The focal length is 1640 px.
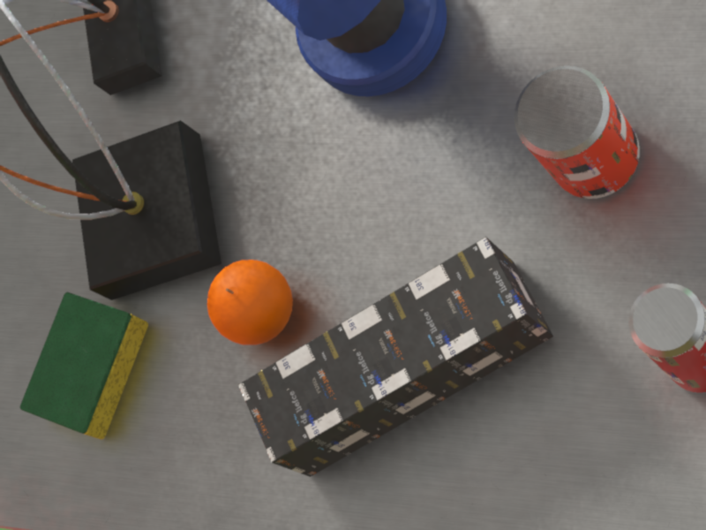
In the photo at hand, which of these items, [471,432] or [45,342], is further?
[45,342]

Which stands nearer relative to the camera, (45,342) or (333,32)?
(333,32)

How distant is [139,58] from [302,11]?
27.8 cm

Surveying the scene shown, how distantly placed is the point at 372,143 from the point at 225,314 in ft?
0.655

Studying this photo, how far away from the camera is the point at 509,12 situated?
4.567 ft

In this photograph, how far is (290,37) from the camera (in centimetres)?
146.9

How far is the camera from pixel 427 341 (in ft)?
4.127

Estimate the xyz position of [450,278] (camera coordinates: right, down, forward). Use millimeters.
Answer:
(75, 11, 1264)

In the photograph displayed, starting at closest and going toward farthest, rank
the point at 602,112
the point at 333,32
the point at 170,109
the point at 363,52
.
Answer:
the point at 602,112 → the point at 333,32 → the point at 363,52 → the point at 170,109

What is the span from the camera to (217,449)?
54.66 inches

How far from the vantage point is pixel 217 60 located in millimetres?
1493

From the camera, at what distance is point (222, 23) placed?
4.927 feet

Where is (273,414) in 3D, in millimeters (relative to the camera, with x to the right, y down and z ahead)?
(-63, 118, 1291)

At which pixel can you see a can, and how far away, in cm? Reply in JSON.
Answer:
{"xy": [577, 132], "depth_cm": 122.0}

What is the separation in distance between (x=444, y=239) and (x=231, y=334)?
193mm

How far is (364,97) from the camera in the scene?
1.424 meters

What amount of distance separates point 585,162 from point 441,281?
0.143 m

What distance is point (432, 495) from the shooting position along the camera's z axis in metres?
1.304

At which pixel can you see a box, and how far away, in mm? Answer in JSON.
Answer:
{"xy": [394, 359], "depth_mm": 1264}
